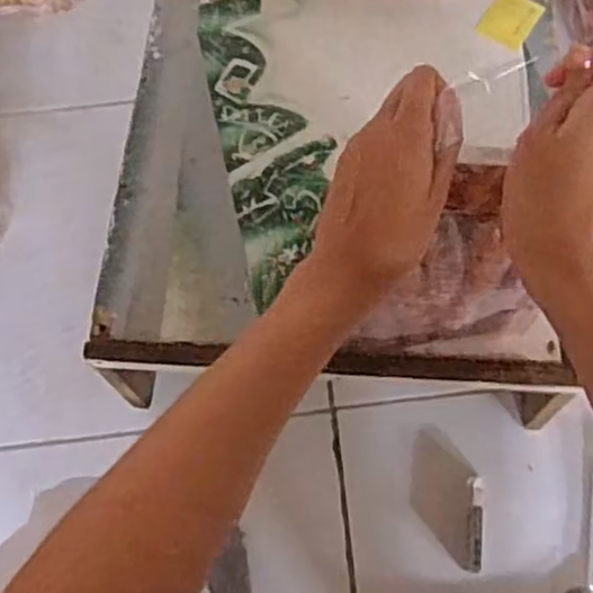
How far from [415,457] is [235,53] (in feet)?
1.391

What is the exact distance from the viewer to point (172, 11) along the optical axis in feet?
2.450

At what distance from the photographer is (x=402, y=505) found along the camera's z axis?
2.473 feet

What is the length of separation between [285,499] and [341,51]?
427 mm

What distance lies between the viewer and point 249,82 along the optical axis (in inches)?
28.34

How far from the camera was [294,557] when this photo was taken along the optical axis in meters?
0.737

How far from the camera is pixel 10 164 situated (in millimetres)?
912

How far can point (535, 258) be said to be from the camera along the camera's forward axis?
1.228ft

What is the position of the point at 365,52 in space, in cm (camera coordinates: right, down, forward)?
(6.7, -23.9, 72.9)

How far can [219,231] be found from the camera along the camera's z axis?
67.7 centimetres

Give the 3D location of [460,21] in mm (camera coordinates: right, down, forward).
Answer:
(164, -275, 738)

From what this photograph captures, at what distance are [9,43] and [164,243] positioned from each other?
0.493 meters

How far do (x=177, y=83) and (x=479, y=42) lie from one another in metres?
0.295

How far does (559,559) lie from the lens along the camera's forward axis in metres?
0.725

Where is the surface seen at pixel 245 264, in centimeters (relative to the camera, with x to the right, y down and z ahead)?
(-4.2, -3.0, 66.6)

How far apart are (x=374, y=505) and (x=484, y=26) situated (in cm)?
47.1

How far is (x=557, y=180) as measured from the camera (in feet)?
1.202
